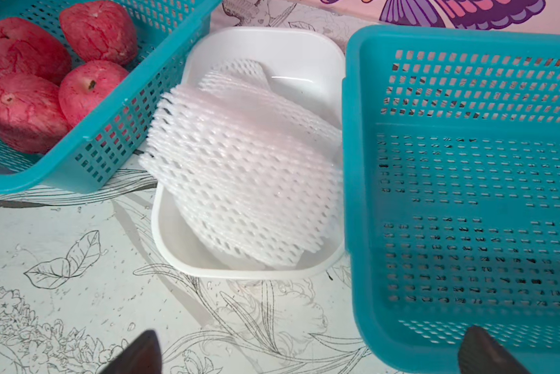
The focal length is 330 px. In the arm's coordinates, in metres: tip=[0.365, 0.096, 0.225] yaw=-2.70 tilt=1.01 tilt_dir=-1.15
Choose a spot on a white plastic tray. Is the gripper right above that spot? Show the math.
White plastic tray: at (286, 48)
Where the gripper would land: (302, 367)
Error right in the picture ≈ -0.025 m
Error up in the picture ≈ 0.287 m
Picture right, in the arm's axes = (cos(yaw), sin(yaw)) = (cos(-2.70), sin(-2.70)) = (-0.904, -0.427)
Picture up, in the arm's axes = (-sin(yaw), cos(yaw)) = (0.427, -0.904)
Move = error right × picture right + error up × picture up = -0.025 × (-0.904, -0.427) + 0.287 × (0.427, -0.904) = (0.145, -0.249) m
New position = tip + move = (0.365, 0.096) + (0.145, -0.249) = (0.510, -0.153) m
Length of the move = √(0.145² + (-0.249)²) = 0.288 m
Lined up (within 0.02 m)? 0.288 ≥ 0.02, so no
